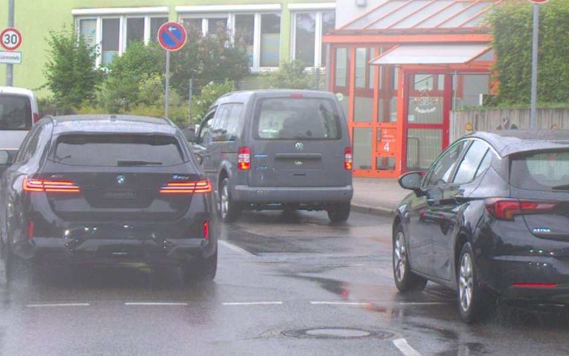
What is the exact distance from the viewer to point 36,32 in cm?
5295

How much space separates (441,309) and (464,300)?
8.90ft

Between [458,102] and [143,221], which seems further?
[458,102]

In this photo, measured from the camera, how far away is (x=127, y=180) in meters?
17.3

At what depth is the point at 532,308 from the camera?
14.4m

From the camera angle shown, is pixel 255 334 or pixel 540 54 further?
pixel 540 54

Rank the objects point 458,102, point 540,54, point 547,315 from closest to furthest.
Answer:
point 547,315
point 540,54
point 458,102

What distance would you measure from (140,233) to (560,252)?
13.9 feet

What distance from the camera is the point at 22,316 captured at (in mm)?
15577

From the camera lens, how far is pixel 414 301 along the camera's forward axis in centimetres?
1702

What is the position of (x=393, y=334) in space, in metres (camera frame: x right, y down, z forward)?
(0.76, 1.08, 14.27)

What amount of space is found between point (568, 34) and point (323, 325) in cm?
1889

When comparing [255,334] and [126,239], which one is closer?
[255,334]

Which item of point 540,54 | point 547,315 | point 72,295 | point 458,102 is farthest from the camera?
point 458,102

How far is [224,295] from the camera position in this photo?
17.3m

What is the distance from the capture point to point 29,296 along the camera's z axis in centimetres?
1686

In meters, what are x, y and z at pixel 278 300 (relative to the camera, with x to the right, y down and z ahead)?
(-0.05, 0.99, 16.73)

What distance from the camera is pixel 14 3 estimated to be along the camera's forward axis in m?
61.5

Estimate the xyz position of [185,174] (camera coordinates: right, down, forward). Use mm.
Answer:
(-839, -30, 17416)

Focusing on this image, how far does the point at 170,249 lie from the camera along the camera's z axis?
683 inches

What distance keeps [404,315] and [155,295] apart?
2.59 m

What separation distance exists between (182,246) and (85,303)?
0.95 metres

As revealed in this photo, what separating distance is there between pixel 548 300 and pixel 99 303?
425cm
